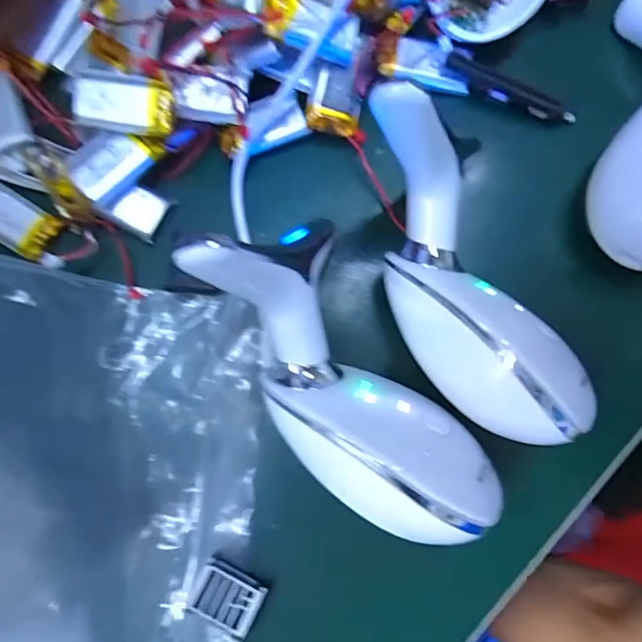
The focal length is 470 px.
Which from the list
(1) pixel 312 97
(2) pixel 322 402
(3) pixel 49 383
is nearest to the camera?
(2) pixel 322 402

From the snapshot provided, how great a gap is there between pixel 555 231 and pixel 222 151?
0.496 feet

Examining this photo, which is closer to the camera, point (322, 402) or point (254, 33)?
point (322, 402)

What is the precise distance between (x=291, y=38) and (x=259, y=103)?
2.8 cm

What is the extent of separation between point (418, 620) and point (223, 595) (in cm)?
7.0

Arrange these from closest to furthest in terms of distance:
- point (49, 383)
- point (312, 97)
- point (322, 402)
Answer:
point (322, 402), point (49, 383), point (312, 97)

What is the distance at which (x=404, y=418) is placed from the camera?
14.8 cm

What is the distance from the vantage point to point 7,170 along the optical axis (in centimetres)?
19.1

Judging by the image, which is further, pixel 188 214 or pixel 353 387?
pixel 188 214

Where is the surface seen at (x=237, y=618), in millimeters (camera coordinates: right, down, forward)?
(-28, 100, 159)

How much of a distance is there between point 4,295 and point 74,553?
0.308ft

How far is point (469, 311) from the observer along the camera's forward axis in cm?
15.0

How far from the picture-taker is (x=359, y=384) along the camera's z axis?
0.158 m

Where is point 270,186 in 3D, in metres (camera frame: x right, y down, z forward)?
(-0.022, -0.060, 0.210)

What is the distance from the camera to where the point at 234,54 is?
7.50 inches

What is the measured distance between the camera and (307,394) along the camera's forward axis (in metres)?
0.149

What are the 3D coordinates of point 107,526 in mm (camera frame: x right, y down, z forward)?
(-76, 73, 168)

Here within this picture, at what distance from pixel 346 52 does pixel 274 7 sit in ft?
0.102

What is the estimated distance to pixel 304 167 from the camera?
209mm

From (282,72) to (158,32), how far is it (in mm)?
53

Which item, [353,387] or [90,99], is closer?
[353,387]

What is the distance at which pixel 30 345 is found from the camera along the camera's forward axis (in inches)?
6.87

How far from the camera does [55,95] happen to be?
20.0 centimetres
